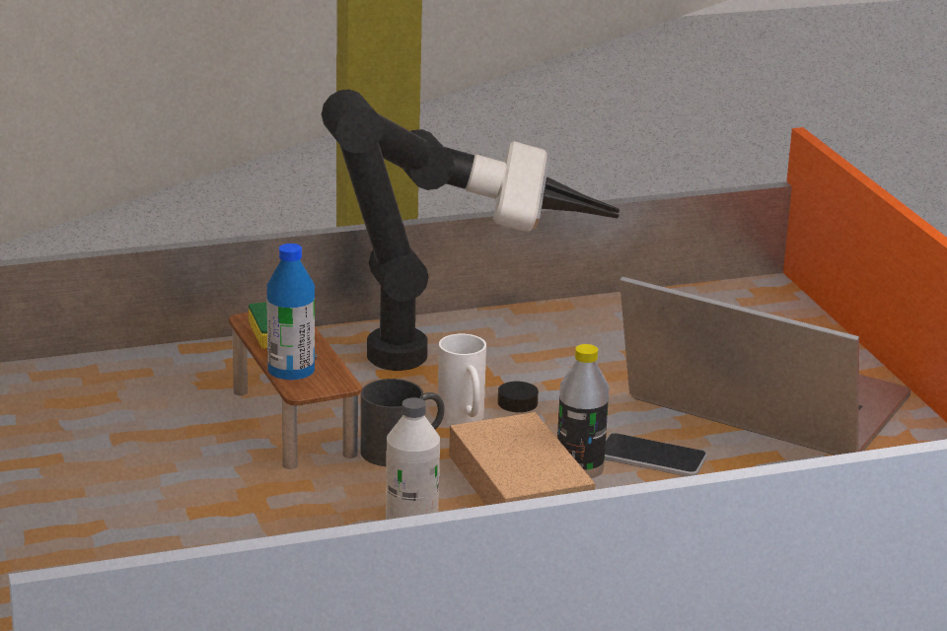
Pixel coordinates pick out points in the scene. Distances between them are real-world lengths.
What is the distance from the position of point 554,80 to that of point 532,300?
148.82 inches

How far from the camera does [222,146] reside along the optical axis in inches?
243.58

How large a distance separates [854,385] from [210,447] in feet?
2.88

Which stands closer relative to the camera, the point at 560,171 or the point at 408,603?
the point at 408,603

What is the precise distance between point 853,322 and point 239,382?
3.144ft

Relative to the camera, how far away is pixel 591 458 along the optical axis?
2.82 meters

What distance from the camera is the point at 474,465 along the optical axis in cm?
277.9

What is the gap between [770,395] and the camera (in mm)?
2900

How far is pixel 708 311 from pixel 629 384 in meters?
0.22

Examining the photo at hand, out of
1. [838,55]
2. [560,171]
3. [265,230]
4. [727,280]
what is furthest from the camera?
[838,55]

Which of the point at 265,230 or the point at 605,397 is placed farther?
the point at 265,230

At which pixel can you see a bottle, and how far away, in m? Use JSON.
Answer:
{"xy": [290, 317], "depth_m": 2.783}

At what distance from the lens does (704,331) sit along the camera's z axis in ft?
9.47

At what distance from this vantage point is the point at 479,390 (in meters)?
2.90

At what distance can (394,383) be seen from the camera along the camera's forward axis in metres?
2.88

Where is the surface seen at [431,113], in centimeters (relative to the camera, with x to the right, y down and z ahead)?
(-13.4, -64.5, 670.2)

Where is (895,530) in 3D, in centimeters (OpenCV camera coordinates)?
(47.8, 24.4, 237.6)

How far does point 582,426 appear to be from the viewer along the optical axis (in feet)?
9.17
